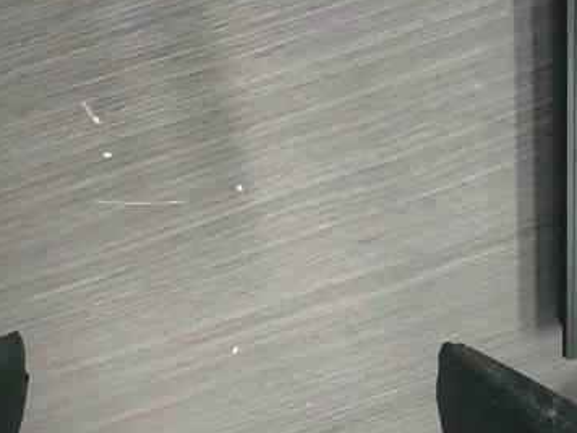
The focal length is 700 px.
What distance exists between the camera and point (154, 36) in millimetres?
274

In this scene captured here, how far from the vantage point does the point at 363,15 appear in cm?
28.7

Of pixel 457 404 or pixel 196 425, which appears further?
pixel 196 425

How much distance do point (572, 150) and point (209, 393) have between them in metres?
0.187

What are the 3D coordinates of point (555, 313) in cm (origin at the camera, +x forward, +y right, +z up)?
(33.6, 12.5, -4.6)

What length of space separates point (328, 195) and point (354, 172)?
0.014 metres

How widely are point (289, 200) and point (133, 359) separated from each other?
9.8 centimetres

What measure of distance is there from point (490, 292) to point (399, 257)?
0.048m

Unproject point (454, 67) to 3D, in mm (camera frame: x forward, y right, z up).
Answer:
(299, 68, 61)

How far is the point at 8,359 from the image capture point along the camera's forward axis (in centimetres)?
13.3

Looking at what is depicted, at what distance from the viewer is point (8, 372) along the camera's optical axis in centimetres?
13.3

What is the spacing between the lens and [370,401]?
32.9cm

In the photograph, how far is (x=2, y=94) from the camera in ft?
0.879

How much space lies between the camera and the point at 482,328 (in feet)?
1.086

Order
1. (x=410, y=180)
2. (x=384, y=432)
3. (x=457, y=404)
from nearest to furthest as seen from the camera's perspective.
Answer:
(x=457, y=404)
(x=410, y=180)
(x=384, y=432)

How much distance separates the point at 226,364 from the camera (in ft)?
1.022

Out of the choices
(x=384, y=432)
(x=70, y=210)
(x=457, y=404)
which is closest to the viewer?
(x=457, y=404)

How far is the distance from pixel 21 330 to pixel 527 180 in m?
0.230

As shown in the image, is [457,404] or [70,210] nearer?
[457,404]

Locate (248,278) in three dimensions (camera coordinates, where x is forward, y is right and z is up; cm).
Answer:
(30.4, -1.8, -2.7)

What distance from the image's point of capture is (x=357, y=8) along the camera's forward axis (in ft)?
0.940

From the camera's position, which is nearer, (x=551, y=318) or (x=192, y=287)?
(x=192, y=287)

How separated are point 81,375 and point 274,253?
0.101m
